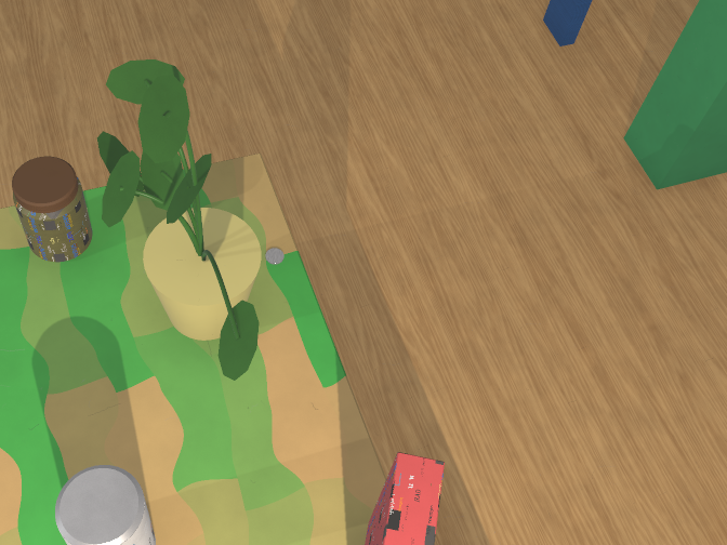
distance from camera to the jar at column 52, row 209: 84.2 cm
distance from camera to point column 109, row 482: 68.2 cm
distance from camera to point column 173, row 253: 82.6 cm
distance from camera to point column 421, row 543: 63.1 cm
